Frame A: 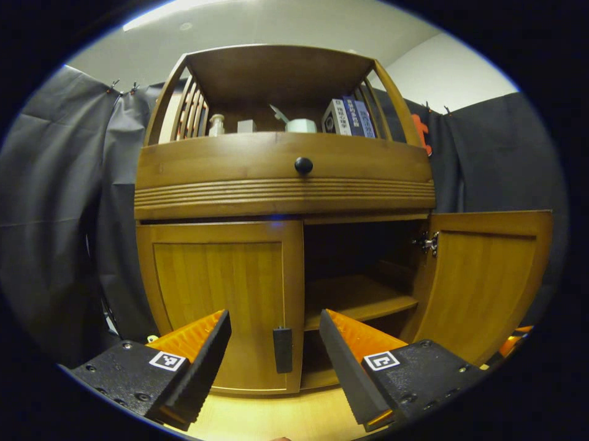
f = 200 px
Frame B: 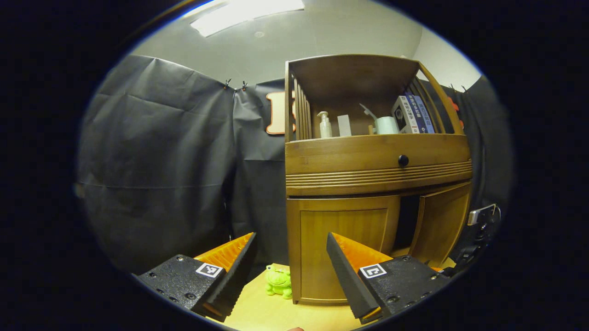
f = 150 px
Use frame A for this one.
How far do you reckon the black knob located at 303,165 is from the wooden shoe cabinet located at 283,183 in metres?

0.040 metres

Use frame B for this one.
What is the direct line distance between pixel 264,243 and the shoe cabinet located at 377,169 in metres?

0.733 metres

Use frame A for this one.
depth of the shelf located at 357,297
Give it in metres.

0.412 metres

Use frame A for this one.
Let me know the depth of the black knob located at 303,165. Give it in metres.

0.253 metres

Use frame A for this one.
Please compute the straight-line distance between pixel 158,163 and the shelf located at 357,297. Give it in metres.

0.502 metres

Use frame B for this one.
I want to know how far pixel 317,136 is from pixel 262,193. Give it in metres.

0.435 metres

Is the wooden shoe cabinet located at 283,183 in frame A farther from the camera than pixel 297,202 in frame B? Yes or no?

No

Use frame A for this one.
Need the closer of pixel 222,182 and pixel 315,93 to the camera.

Pixel 222,182

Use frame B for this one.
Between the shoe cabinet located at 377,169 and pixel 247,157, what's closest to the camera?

The shoe cabinet located at 377,169

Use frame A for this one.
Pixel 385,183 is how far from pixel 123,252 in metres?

0.809 metres

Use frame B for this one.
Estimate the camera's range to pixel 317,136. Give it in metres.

0.671 metres

